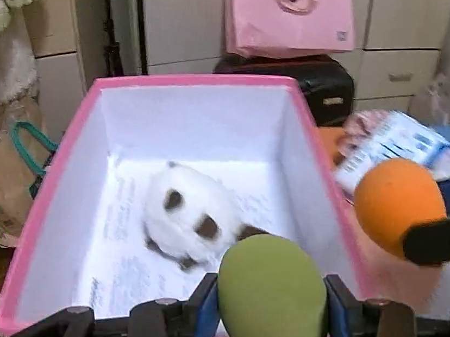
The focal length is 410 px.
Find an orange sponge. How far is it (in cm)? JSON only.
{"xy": [398, 195], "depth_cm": 16.3}
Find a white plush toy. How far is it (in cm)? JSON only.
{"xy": [192, 220], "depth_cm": 31.2}
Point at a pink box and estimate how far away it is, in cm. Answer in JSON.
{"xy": [247, 132], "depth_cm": 43.7}
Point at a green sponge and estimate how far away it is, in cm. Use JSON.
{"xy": [270, 286], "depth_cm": 13.5}
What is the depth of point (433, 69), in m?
1.359
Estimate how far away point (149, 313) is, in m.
0.103
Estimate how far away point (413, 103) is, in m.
1.422
